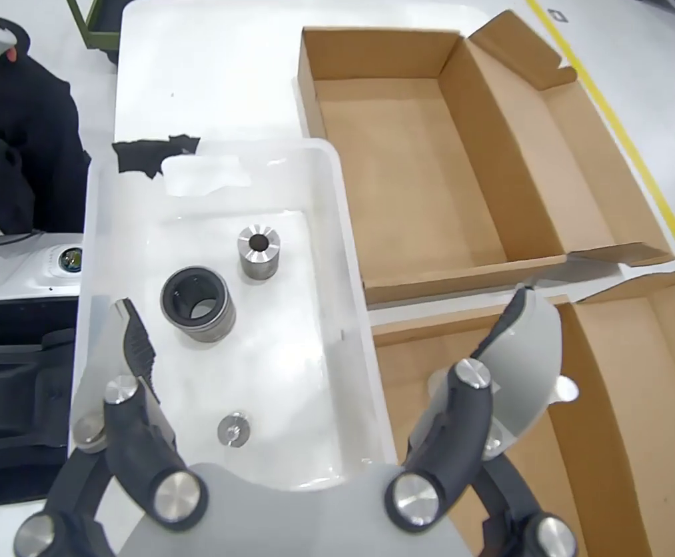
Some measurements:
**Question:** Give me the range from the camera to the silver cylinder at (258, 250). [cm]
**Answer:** roughly 28.9 cm

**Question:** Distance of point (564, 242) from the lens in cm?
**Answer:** roughly 31.9 cm

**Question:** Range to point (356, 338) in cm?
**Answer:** roughly 23.2 cm

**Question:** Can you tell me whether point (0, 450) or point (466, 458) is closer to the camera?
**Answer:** point (466, 458)

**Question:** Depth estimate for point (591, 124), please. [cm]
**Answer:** roughly 47.1 cm

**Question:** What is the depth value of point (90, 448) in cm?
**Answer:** roughly 7.4 cm

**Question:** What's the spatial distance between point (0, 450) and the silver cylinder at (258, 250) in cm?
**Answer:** roughly 60.6 cm

